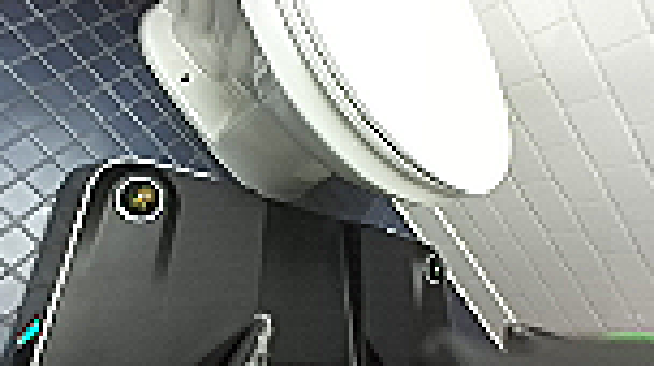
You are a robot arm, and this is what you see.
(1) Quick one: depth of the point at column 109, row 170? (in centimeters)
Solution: Around 44.2 cm.
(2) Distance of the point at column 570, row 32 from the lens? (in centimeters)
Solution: Its depth is about 70.1 cm.
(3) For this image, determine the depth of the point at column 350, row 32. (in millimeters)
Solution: I'd estimate 468 mm.
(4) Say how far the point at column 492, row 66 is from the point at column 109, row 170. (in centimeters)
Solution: The distance is about 61.4 cm.
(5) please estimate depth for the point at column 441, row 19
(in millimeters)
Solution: 605 mm, roughly.
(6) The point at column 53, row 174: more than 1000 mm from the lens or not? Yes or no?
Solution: No.
